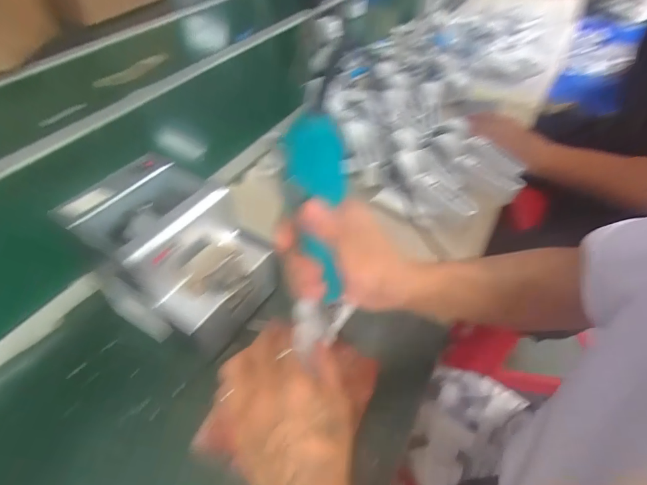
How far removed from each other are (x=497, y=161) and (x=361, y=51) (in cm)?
56.4

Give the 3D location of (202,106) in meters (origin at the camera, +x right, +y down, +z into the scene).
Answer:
(-0.403, -0.454, 1.245)

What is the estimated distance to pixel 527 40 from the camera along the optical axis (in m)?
1.108

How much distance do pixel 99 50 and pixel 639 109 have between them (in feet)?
4.448

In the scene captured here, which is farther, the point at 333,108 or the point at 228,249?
the point at 333,108

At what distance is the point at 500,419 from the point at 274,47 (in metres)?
1.066

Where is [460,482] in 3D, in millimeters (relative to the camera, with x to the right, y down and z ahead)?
(175, 306, 480)

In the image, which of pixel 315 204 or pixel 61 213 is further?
pixel 61 213

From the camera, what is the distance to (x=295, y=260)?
30.7cm

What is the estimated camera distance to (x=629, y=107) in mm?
821

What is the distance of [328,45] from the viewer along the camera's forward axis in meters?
1.157

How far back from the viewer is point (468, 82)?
861 millimetres

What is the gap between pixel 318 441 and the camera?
0.280 m

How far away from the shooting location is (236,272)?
1.326 ft

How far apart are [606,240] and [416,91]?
555 millimetres

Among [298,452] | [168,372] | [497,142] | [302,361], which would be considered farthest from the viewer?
[497,142]

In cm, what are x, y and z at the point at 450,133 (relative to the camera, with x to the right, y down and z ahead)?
(22.6, -19.4, 66.9)

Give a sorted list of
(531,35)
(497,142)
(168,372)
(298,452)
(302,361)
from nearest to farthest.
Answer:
(298,452) < (302,361) < (168,372) < (497,142) < (531,35)

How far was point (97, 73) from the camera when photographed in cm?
108.0

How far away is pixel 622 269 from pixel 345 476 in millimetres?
285

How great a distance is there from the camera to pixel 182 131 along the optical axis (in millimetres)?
1330

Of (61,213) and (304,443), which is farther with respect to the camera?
(61,213)

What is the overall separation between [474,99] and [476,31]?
0.338 m
